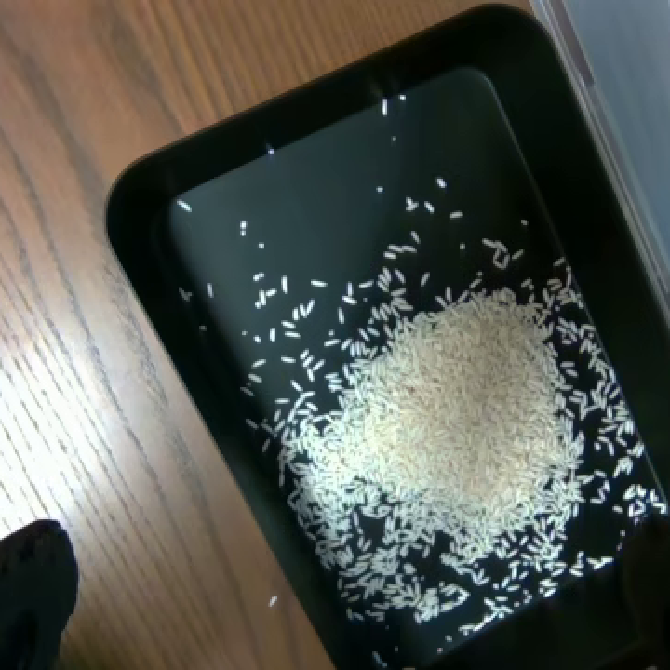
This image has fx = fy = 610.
Aiming the end effector at the black tray at pixel column 486, row 131 requires, in the camera image, a move up.
The gripper's remaining advance to be level with the black tray at pixel column 486, row 131 is 21.1 cm.
Measured left/right from the fingertips, the black tray at pixel column 486, row 131 sits 6.3 cm right.
